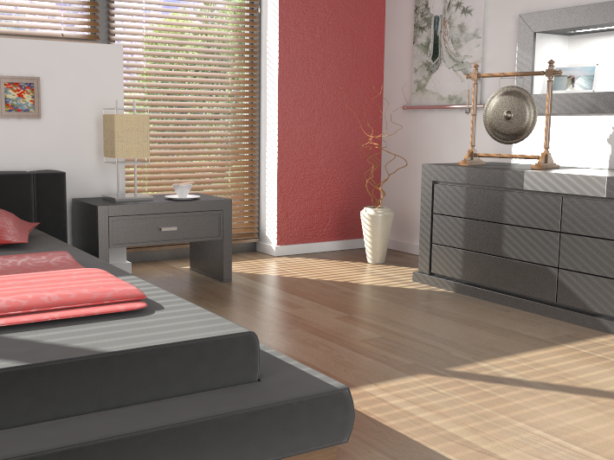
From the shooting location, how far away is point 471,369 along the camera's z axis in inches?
102

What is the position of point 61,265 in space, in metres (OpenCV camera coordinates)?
(-0.80, 0.12, 2.47)

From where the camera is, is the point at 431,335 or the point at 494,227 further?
the point at 494,227

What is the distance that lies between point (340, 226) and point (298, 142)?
64cm

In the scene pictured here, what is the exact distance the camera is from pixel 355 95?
4.88 meters

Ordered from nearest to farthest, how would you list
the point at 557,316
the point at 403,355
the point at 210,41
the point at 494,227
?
the point at 403,355 < the point at 557,316 < the point at 494,227 < the point at 210,41

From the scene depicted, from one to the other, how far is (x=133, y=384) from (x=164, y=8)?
10.2ft

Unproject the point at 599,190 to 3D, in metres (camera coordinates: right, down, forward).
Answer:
(1.14, -0.15, 3.08)

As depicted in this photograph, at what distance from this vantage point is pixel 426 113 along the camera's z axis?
4678 mm

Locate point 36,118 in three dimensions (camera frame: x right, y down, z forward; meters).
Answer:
(-1.33, -0.55, 3.70)

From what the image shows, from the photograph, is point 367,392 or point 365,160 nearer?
point 367,392

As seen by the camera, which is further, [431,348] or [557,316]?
[557,316]

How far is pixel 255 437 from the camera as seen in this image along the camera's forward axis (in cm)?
168

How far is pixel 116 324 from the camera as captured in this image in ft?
6.13

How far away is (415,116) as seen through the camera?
476cm

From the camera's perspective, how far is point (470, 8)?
4308mm

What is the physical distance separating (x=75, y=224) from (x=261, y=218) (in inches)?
53.3

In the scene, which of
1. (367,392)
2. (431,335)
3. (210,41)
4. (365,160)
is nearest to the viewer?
(367,392)

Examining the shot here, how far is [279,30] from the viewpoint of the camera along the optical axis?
4.51 m

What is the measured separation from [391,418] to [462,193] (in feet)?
5.85

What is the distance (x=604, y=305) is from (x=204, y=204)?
1852mm

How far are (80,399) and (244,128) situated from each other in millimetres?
3217

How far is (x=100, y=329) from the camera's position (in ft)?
5.99
